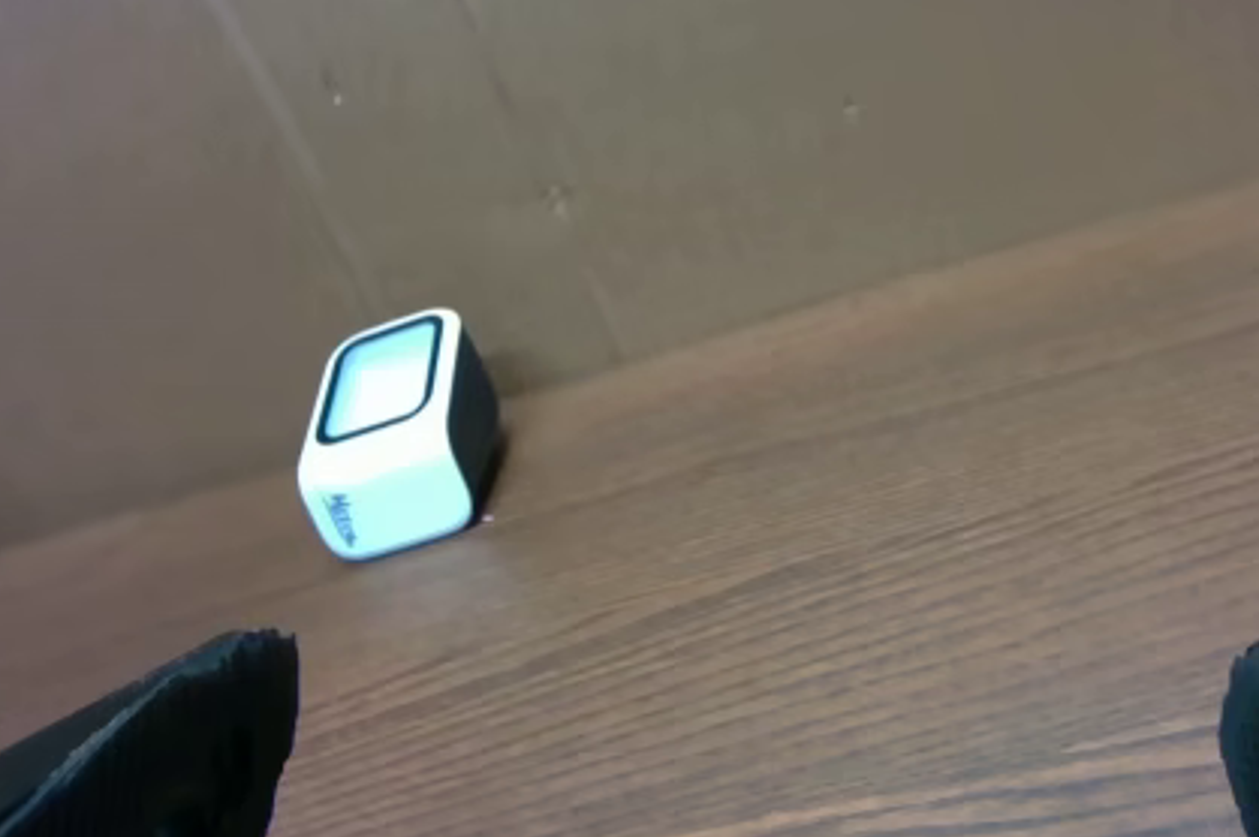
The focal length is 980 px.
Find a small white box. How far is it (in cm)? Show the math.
Location: (405, 429)
Edges: (299, 468), (496, 402)
Size in pixels = √((496 - 299)² + (468 - 402)²) = 208 px
Actual size ≈ 11.2 cm
Depth = focal length × actual size / size in pixels = 980 × 11.2 / 208 = 52.8 cm
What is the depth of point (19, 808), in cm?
6.2
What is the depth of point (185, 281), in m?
0.65
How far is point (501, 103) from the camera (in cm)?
58.8
